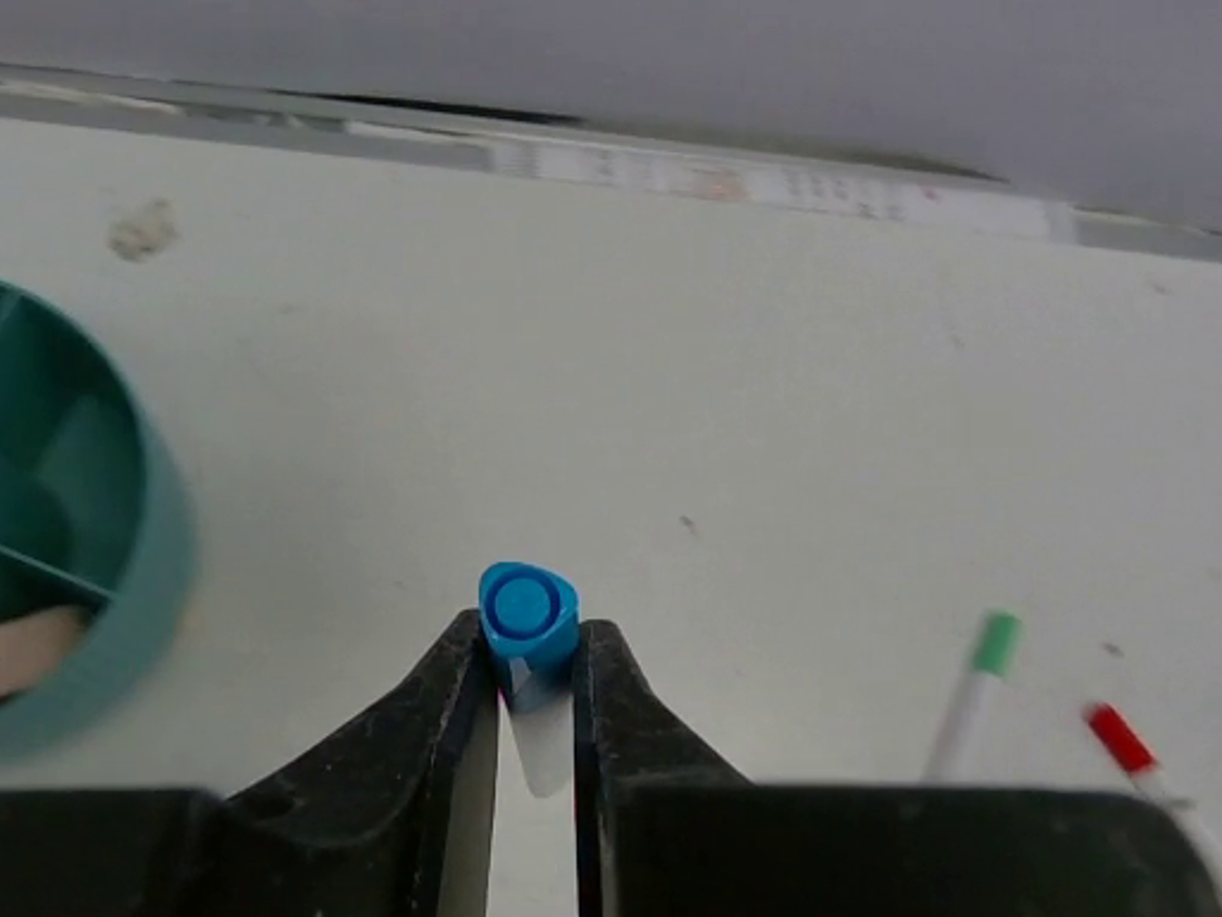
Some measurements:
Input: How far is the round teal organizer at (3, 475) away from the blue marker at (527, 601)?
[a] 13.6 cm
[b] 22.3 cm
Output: [b]
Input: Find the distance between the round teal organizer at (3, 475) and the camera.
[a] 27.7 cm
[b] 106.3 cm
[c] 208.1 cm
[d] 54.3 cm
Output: [a]
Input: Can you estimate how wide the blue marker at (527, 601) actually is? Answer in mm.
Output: 13 mm.
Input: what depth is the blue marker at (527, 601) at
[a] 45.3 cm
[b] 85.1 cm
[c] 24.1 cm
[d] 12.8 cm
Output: [d]
